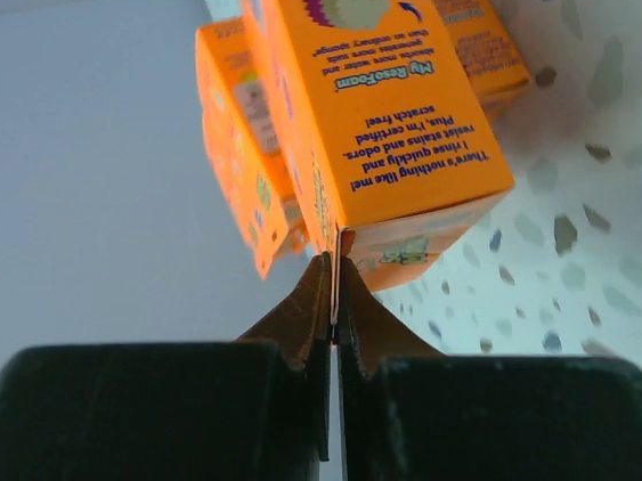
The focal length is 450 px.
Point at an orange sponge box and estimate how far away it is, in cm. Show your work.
Pixel: (240, 136)
Opposite edges: (205, 26), (275, 255)
Apparent size = sqrt((275 - 205)^2 + (255 - 26)^2) = 239 px
True size: about 16.9 cm
Distance from the camera = focal length * true size / apparent size = 450 * 16.9 / 239 = 31.8 cm
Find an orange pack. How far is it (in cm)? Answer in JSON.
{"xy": [391, 149], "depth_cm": 9.9}
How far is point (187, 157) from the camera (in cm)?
61.3
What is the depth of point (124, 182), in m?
0.583
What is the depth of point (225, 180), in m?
0.430
